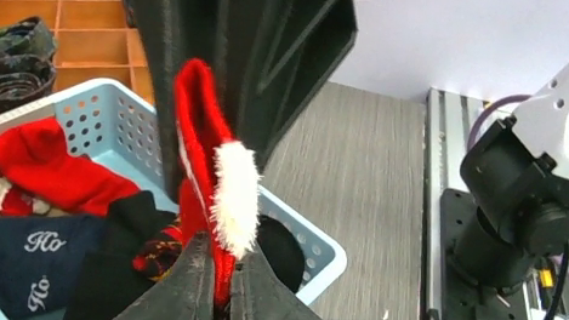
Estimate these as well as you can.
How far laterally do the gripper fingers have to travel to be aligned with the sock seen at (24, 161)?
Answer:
left: 6.5 in
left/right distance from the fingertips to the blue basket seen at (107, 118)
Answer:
left: 4.7 in
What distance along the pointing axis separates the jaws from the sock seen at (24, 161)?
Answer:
8.1 in
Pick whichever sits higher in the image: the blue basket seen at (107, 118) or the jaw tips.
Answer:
the blue basket seen at (107, 118)
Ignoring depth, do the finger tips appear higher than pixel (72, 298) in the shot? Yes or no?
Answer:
yes
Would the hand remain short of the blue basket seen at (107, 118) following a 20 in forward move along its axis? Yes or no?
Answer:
no
